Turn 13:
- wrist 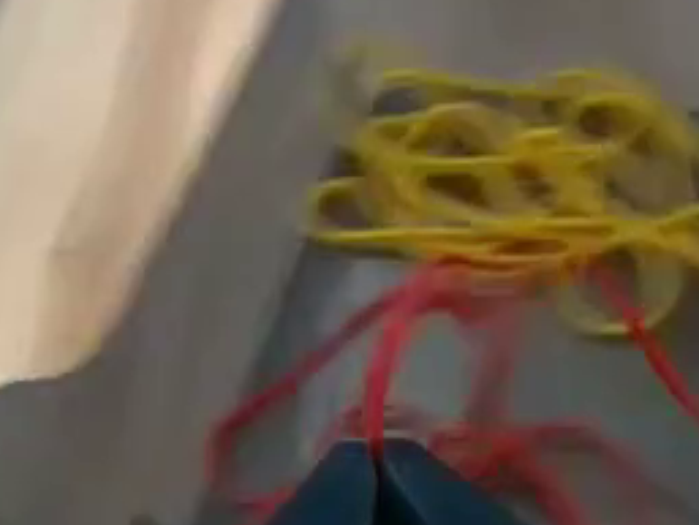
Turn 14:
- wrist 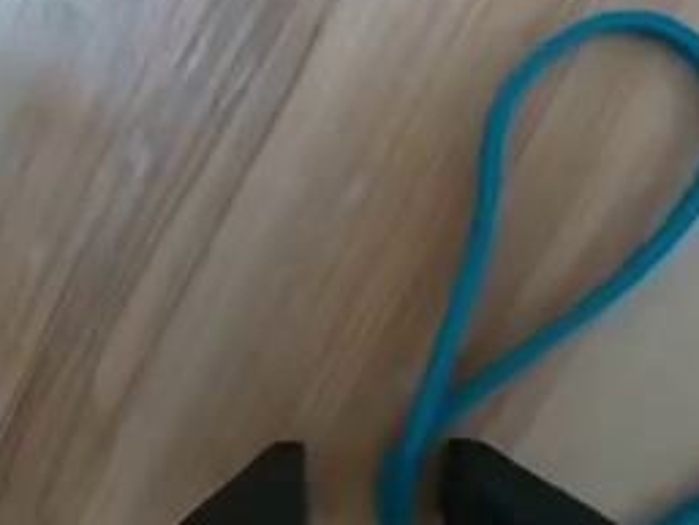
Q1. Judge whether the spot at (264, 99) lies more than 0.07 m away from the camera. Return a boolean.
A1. True

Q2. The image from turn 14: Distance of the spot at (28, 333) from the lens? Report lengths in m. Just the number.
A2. 0.100

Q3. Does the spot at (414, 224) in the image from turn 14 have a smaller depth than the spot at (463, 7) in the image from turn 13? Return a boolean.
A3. True

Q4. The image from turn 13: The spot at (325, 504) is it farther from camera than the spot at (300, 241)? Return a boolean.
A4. False

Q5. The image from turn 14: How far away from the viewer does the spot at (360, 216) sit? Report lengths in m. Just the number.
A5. 0.100

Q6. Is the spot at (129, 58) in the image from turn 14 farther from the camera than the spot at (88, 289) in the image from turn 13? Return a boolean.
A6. False

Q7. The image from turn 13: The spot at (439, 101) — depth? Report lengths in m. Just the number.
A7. 0.261

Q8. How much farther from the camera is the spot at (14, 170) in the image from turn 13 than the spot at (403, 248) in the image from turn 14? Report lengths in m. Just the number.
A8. 0.182

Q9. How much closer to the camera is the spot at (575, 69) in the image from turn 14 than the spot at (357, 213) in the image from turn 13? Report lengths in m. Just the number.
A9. 0.149

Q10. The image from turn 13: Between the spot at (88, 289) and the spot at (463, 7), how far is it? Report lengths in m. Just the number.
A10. 0.149

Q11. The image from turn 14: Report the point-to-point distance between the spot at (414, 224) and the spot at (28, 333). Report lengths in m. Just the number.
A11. 0.046

